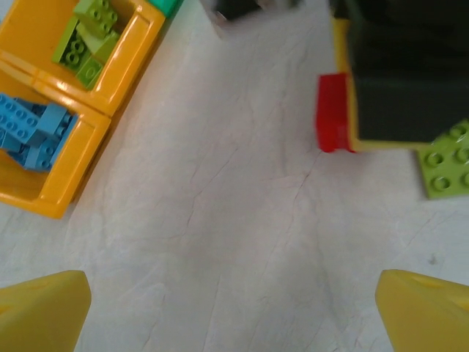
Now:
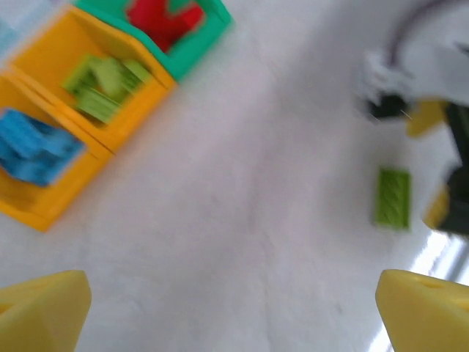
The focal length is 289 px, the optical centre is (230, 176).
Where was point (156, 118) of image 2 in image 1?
[155, 69]
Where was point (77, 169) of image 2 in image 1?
[75, 143]
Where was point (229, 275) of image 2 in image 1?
[266, 235]
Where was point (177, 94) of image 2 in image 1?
[173, 34]
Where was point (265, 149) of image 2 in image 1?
[288, 67]
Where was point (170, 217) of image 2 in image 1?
[186, 177]
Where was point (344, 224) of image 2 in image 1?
hidden
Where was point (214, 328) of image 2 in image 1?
[257, 303]
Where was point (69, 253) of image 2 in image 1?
[90, 238]
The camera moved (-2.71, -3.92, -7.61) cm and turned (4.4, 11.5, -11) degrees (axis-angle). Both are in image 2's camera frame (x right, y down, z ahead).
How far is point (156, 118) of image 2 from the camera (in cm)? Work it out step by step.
Same point in image 1: (155, 69)
Lens distortion: small
Without the rotation = (155, 69) rotated by (-4.4, -11.5, 11) degrees = (114, 69)
Parallax in y = 69 - 118 = -49 px
Pixels from centre = 69 - 176 = -107 px
Depth = (focal length × move down - pixels from centre × move ahead) / parallax = (289 × (-3.92) - (-107) × (-7.61)) / (-49) = (-1132.88 - 814.27) / (-49) = -1947.15 / (-49) = 39.7 cm
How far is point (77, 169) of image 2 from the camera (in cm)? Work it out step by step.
Same point in image 1: (75, 143)
Lens distortion: small
Without the rotation = (75, 143) rotated by (-4.4, -11.5, 11) degrees = (1, 124)
Parallax in x = 1 - 77 = -76 px
Pixels from centre = 1 - 230 = -229 px
Depth = (focal length × move right - pixels from centre × move ahead) / parallax = (289 × (-2.71) - (-229) × (-7.61)) / (-76) = (-783.19 - 1742.69) / (-76) = -2525.88 / (-76) = 33.2 cm
